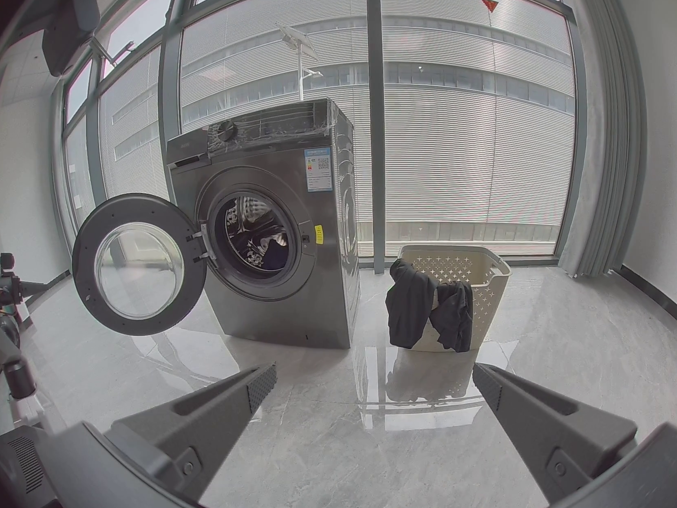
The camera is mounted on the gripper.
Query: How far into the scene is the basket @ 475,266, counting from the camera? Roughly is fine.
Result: The camera sees the basket @ 475,266 at a depth of 0.84 meters.
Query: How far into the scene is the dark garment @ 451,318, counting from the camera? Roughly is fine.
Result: The camera sees the dark garment @ 451,318 at a depth of 0.61 meters.
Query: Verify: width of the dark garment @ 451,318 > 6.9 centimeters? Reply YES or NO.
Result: YES
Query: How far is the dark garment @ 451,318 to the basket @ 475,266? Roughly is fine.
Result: The distance separating the dark garment @ 451,318 and the basket @ 475,266 is roughly 0.34 meters.
